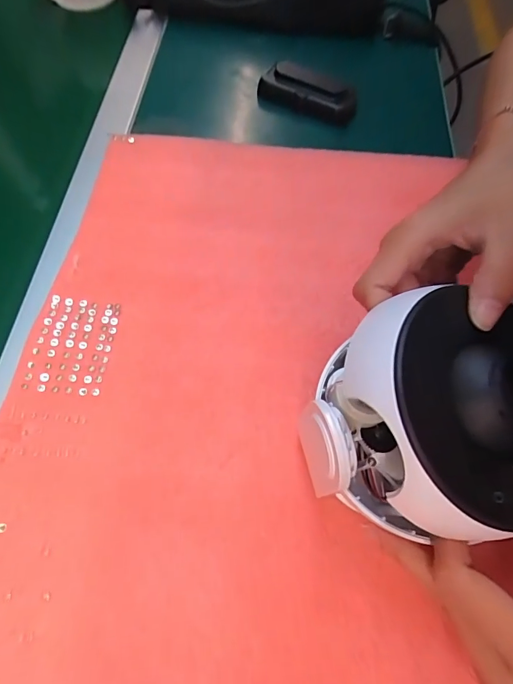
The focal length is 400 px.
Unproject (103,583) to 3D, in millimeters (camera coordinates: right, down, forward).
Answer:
(-93, 146, 239)

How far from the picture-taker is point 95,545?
0.247 metres

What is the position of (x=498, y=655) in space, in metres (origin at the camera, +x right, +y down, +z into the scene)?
(0.091, 0.119, 0.159)

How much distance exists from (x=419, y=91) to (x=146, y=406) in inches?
20.34

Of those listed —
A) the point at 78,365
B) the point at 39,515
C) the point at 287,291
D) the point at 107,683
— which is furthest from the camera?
the point at 287,291

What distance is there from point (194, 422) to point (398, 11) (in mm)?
554

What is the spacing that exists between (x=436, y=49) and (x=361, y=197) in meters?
0.278

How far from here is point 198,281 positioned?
1.107 feet

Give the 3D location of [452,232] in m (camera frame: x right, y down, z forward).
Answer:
(0.095, -0.054, 0.200)

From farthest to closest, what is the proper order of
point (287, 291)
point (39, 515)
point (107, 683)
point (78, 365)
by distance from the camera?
point (287, 291) → point (78, 365) → point (39, 515) → point (107, 683)

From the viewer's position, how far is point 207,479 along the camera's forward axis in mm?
266

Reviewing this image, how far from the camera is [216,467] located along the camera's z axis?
10.65 inches

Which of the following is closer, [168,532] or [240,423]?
[168,532]

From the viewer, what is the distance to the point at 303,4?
0.493m

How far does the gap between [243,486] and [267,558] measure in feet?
0.145

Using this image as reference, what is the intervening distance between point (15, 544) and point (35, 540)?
0.012 m

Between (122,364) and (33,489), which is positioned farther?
(122,364)

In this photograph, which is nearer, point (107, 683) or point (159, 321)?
point (107, 683)

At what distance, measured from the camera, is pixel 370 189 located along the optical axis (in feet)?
1.258

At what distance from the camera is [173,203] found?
1.204ft

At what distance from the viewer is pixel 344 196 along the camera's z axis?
0.380 meters

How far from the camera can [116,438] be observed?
0.274 meters

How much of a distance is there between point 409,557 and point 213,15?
627mm
